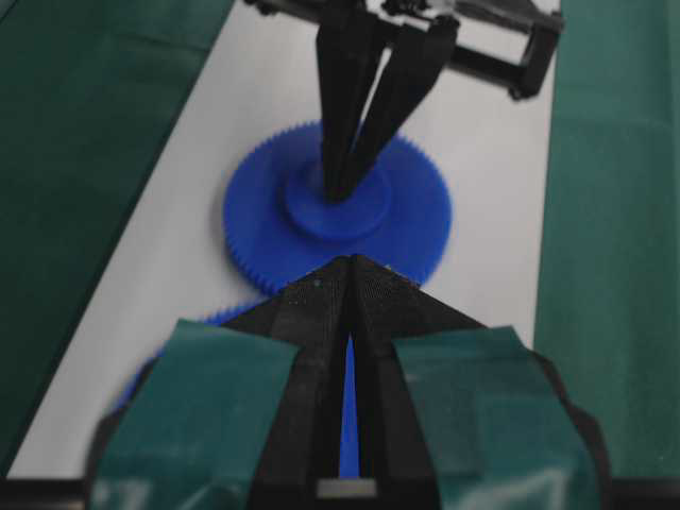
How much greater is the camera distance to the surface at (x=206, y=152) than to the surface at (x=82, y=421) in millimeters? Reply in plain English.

Along the optical axis, the surface at (x=206, y=152) is offset behind the surface at (x=82, y=421) by 89 mm.

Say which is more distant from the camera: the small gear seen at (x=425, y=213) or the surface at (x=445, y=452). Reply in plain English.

Of the small gear seen at (x=425, y=213) and the surface at (x=445, y=452), the one sitting further away is the small gear seen at (x=425, y=213).

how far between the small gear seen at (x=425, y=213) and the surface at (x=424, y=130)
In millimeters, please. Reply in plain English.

The vector from the small gear seen at (x=425, y=213) to the surface at (x=424, y=130) has a length of 69 mm.

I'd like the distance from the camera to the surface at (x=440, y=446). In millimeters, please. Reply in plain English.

The surface at (x=440, y=446) is at a depth of 71 mm.

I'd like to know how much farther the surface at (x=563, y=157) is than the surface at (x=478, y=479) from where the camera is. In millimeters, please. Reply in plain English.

The surface at (x=563, y=157) is more remote from the camera than the surface at (x=478, y=479) by 340 mm.

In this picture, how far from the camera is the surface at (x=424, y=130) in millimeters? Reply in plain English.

In camera coordinates, the surface at (x=424, y=130) has a depth of 405 mm.

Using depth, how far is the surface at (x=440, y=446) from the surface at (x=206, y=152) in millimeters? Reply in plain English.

The real-world distance between the surface at (x=440, y=446) and the surface at (x=206, y=152) is approximately 345 mm.

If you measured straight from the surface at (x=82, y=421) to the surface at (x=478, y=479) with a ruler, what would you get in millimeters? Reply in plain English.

Taking depth into account, the surface at (x=82, y=421) and the surface at (x=478, y=479) are 279 mm apart.

